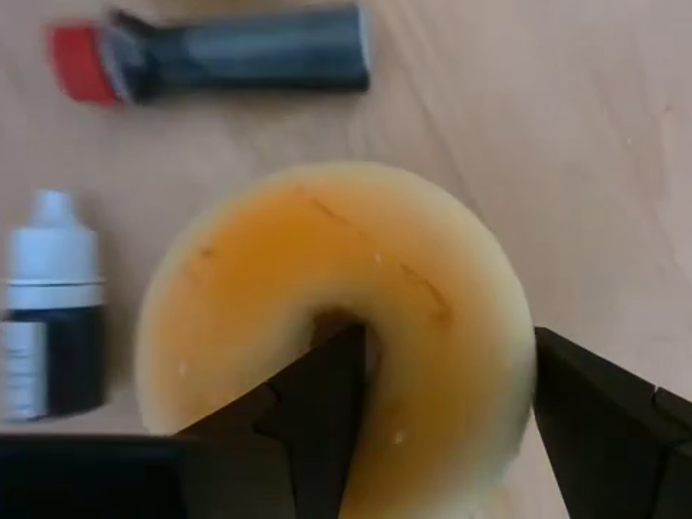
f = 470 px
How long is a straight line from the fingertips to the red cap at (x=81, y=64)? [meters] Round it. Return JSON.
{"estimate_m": 0.10}
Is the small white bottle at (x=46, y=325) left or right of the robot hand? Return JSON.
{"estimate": "left"}
